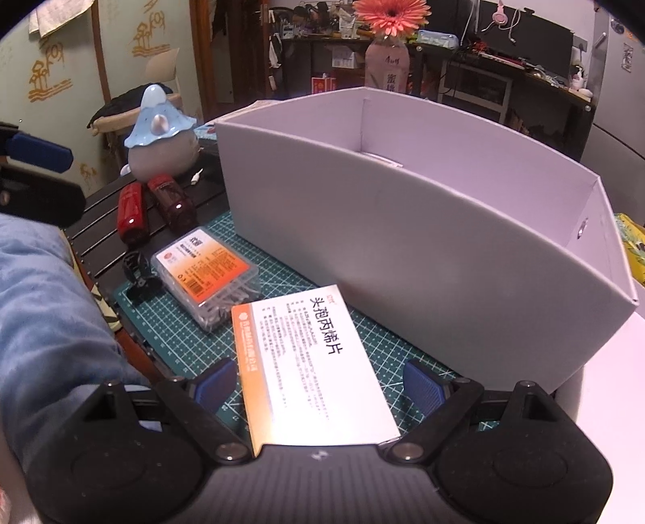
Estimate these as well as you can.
[request] Can you see a green cutting mat?
[reply] Yes
[request] Locate a big white open box and estimate the distance from the camera (cm).
[reply] (444, 250), 13.6 centimetres
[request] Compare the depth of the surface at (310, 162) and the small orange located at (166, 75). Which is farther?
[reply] Not in the image
[request] Locate the white medicine box and estimate the distance from the camera (cm).
[reply] (311, 363), 16.4 centimetres
